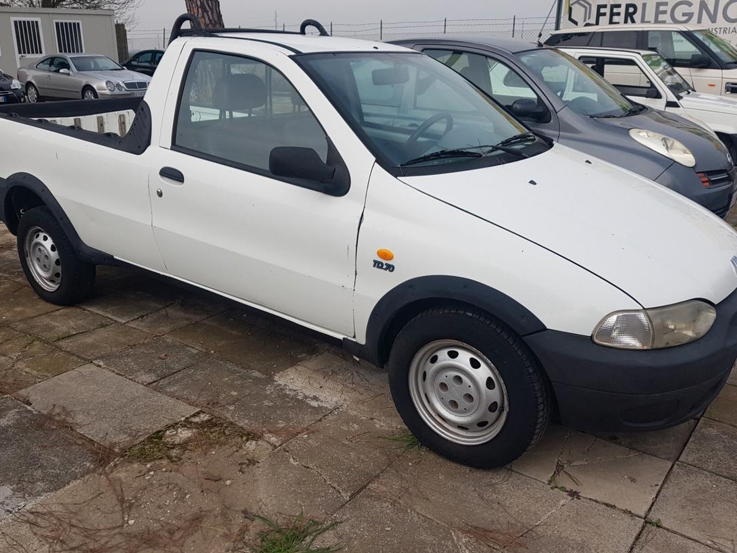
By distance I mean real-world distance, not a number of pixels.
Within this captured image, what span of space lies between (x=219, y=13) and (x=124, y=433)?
371 inches

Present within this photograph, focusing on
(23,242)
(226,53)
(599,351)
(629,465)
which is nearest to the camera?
(599,351)

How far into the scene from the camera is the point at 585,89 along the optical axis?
7.13 metres

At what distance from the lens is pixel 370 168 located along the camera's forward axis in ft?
11.0

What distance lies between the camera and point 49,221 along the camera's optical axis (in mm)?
4844

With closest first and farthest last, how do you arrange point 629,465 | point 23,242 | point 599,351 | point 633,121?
point 599,351
point 629,465
point 23,242
point 633,121

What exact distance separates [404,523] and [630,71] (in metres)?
7.69

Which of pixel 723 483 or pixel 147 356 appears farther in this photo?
pixel 147 356

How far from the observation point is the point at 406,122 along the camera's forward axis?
3.72 metres

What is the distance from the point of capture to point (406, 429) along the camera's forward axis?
3596 mm

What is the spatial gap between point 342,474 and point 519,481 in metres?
0.78

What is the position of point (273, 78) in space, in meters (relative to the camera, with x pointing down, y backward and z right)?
(-1.02, -3.76, -0.49)

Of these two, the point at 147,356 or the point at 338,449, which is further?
the point at 147,356

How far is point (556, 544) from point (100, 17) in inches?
1167

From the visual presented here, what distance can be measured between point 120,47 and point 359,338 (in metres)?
30.7

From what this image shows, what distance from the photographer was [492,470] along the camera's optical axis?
327cm

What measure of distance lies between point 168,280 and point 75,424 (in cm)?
109

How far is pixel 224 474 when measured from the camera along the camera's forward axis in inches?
126

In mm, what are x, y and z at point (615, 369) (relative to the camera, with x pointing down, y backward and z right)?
(355, -2810, 943)

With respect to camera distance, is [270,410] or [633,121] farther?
[633,121]

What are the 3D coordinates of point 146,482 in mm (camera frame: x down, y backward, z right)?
(889, -3134, -961)

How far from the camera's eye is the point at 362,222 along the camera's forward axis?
3324 mm

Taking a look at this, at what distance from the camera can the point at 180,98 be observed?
4.09m
